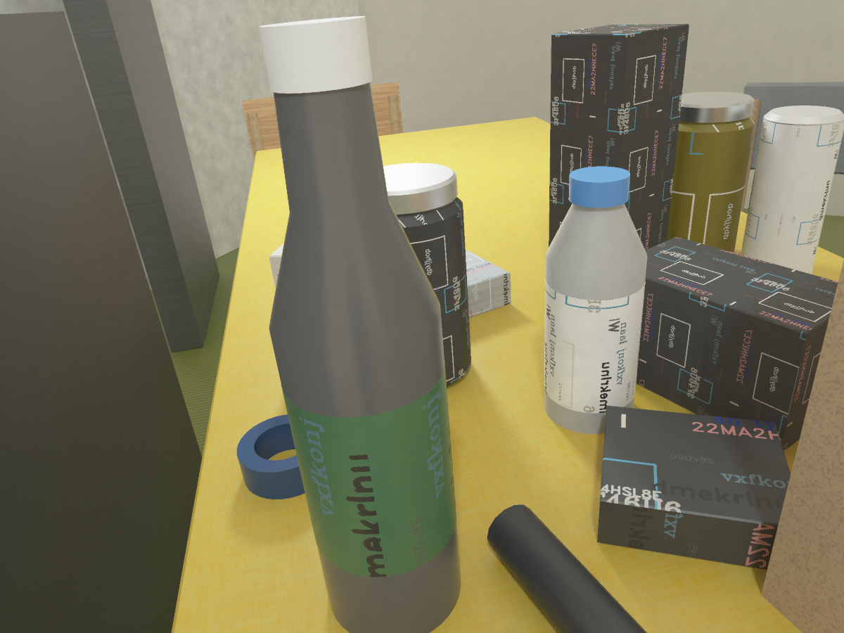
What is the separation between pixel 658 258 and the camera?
0.393m

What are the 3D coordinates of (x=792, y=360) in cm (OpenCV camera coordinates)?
(18.4, 2.2, 31.2)

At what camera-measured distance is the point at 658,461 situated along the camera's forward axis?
0.989ft

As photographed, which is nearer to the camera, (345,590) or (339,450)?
(339,450)

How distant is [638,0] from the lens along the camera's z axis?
289.9 cm

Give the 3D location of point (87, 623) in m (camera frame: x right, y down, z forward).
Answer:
(-0.395, 0.363, 0.743)

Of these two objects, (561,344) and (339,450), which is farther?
(561,344)

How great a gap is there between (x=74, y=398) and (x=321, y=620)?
26.50 inches

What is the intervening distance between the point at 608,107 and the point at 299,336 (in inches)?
13.66

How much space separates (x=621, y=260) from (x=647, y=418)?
85 millimetres

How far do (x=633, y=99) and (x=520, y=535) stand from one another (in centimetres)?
32.3

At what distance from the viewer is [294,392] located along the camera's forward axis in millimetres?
210

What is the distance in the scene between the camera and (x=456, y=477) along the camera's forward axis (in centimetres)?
34.2

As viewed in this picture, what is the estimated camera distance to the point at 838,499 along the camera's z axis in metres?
0.218

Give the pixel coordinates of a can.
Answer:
(792,184)

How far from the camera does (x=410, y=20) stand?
3.503 meters

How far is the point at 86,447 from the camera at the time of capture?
82.1 cm

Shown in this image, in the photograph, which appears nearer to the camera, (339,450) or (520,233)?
(339,450)
